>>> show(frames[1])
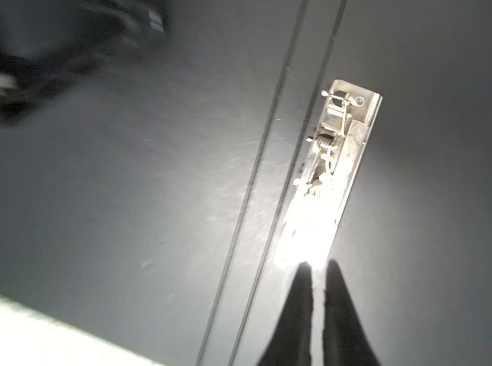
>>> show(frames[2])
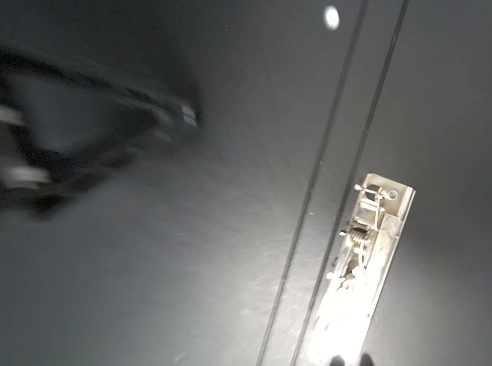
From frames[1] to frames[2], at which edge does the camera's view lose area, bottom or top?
bottom

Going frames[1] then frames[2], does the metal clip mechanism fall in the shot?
yes

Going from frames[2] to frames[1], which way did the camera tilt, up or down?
down

